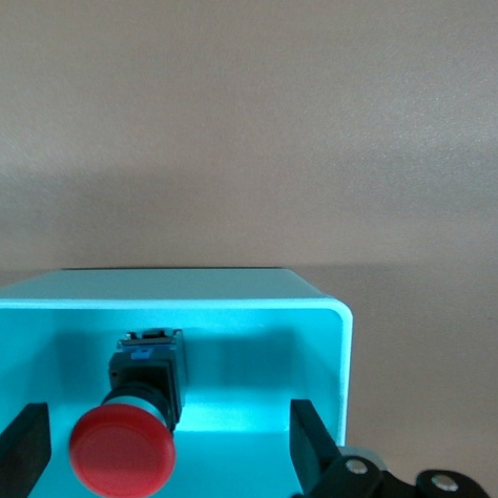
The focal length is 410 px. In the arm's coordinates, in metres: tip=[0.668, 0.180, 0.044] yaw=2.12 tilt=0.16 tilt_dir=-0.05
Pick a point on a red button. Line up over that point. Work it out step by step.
Red button: pixel (124, 451)
Where the gripper would land: (172, 410)
Gap right in the image ≈ -0.013 m
Gap up in the image ≈ 0.001 m
Image right, in the arm's axes = (cos(yaw), sin(yaw)) = (cos(2.12), sin(2.12)) = (-0.522, 0.853)
Image up, in the arm's axes = (-sin(yaw), cos(yaw)) = (-0.853, -0.522)
Move = gap right × image right + gap up × image up = -0.013 × (-0.522, 0.853) + 0.001 × (-0.853, -0.522) = (0.006, -0.012) m
Goal = tip + move = (0.668, 0.180) + (0.006, -0.012) = (0.674, 0.168) m
Length of the move = √(0.006² + (-0.012)²) = 0.013 m
Lined up before moving (within 0.02 m)? 0.013 < 0.02, so yes
